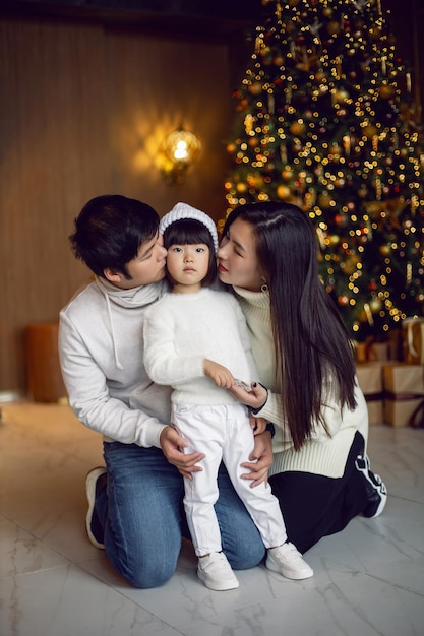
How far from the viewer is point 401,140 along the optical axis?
4867 millimetres

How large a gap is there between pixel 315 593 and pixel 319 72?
320cm

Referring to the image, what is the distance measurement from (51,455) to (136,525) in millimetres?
1766

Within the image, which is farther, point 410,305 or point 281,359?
point 410,305

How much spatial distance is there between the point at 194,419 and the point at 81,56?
14.2 ft

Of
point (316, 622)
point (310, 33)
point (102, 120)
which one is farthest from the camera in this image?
point (102, 120)

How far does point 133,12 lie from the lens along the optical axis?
5.86 meters

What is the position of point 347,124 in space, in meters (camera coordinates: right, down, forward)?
(0.76, -1.09, 4.72)

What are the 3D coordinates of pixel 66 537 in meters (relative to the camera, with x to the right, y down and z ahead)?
(-0.50, 0.75, 2.85)

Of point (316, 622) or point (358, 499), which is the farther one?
point (358, 499)

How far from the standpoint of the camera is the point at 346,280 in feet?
15.6

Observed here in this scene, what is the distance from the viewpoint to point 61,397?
5691 mm

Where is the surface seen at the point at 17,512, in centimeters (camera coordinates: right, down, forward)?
(-74, 74, 317)

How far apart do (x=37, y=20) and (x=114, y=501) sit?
14.3 ft

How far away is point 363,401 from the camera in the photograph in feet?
9.30

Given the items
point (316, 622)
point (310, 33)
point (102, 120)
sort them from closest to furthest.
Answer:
point (316, 622) → point (310, 33) → point (102, 120)

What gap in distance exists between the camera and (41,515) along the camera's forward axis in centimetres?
312

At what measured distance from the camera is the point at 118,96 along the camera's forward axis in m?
6.28

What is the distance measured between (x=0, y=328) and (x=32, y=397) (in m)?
0.55

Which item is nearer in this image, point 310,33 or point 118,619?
point 118,619

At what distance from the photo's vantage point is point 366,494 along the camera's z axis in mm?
2869

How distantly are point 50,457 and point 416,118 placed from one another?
2.83 meters

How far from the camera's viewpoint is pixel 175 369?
230cm
